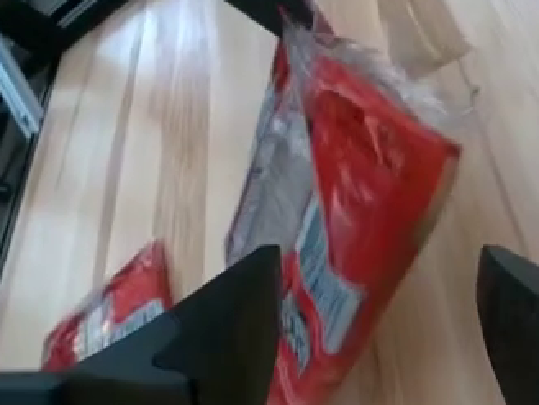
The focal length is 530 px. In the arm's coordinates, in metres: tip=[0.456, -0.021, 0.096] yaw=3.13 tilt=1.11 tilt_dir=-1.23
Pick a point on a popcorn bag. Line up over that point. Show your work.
Popcorn bag: pixel (349, 177)
Where the gripper would land: (394, 279)
Gap right in the image ≈ 0.000 m
Gap up in the image ≈ 0.018 m
Image right, in the arm's axes = (cos(yaw), sin(yaw)) = (cos(3.13), sin(3.13)) = (-1.000, 0.012)
Image up, in the arm's axes = (-sin(yaw), cos(yaw)) = (-0.012, -1.000)
Move = gap right * image right + gap up * image up = 0.000 * (-1.000, 0.012) + 0.018 * (-0.012, -1.000) = (0.000, -0.018) m
Goal = tip + move = (0.456, -0.021) + (0.000, -0.018) = (0.456, -0.039) m
Distance to move = sqrt(0.000^2 + (-0.018)^2) = 0.018 m
Lined up already (within 0.02 m)? 0.018 < 0.02, so yes
